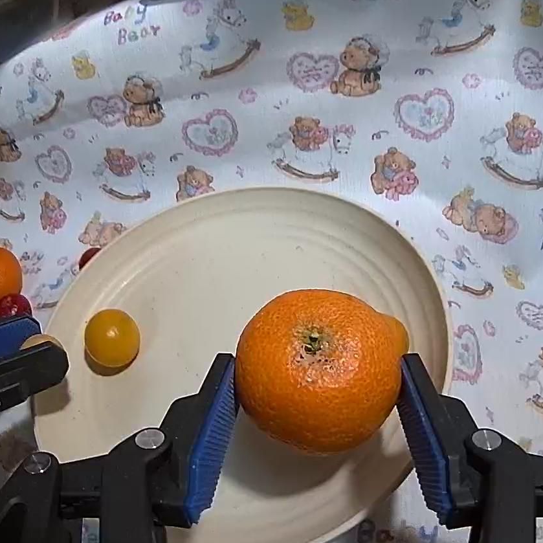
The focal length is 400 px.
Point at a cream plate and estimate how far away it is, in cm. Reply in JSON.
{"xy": [202, 264], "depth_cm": 21.7}
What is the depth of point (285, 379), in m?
0.098
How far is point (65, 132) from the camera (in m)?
0.227
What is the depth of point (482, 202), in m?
0.233
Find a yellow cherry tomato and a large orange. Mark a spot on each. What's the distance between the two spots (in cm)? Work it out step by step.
Yellow cherry tomato: at (112, 338), depth ≈ 16.6 cm
Large orange: at (318, 371), depth ≈ 9.8 cm
Offset across the image ≈ 9.7 cm
Depth offset = 16.6 − 9.8 = 6.8 cm
Distance = √(offset across the image² + depth offset²) = √(9.7² + 6.8²) = 11.8 cm
